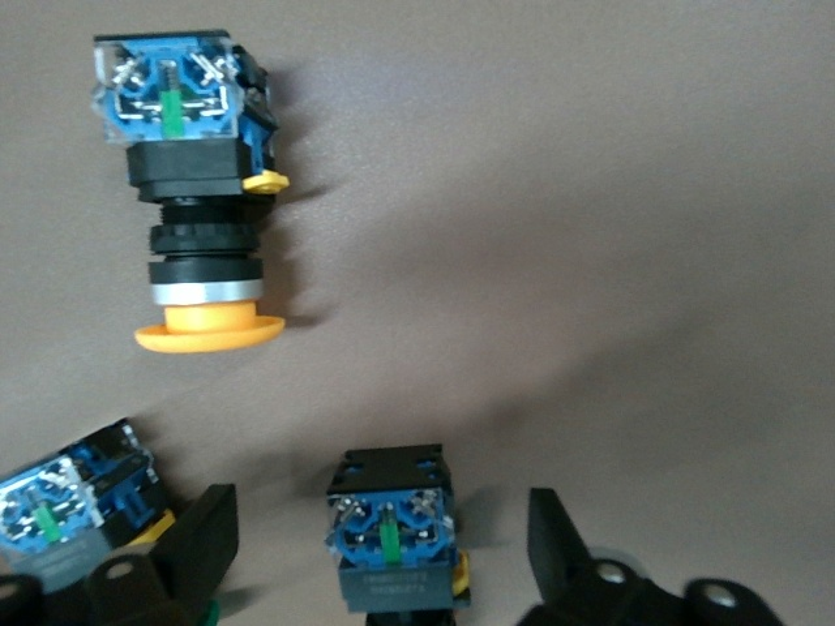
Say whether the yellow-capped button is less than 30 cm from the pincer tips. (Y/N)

Y

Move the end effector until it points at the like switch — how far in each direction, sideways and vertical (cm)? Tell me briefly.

Approximately 0.2 cm to the right and 0.2 cm down.

